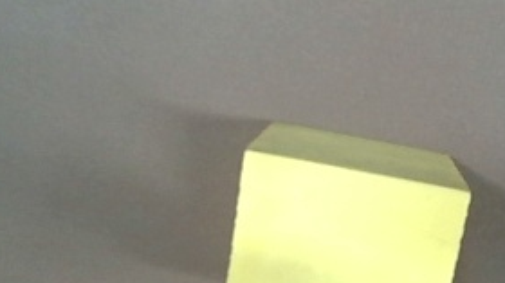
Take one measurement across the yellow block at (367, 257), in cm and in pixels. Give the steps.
Actual size ≈ 6.3 cm
Endpoints: (233, 231), (454, 275)
Size in pixels = √((454 - 233)² + (275 - 231)²) = 225 px
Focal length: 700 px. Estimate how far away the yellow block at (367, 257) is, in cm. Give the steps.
Depth = focal length × actual size / size in pixels = 700 × 6.3 / 225 = 19.6 cm
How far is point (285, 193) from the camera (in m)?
0.195
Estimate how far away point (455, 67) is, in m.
0.244
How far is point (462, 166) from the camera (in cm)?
25.0
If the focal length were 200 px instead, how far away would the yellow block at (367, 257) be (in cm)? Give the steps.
Depth = focal length × actual size / size in pixels = 200 × 6.3 / 225 = 5.6 cm
